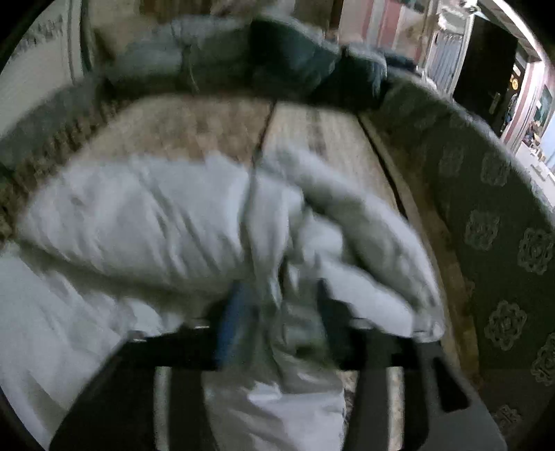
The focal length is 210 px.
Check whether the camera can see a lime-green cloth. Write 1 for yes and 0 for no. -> 0
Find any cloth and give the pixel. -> (167, 222)
